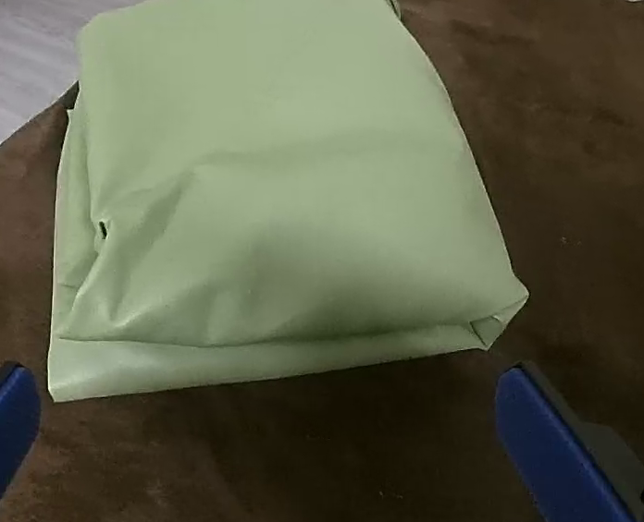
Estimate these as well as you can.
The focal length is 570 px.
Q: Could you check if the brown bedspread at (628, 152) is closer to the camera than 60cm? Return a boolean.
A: true
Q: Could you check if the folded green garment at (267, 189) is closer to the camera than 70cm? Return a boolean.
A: true
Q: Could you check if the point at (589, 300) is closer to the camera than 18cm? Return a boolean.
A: false
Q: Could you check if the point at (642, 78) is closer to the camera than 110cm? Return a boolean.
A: true
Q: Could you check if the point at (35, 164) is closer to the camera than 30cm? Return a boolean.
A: false
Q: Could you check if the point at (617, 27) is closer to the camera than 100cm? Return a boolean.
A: true
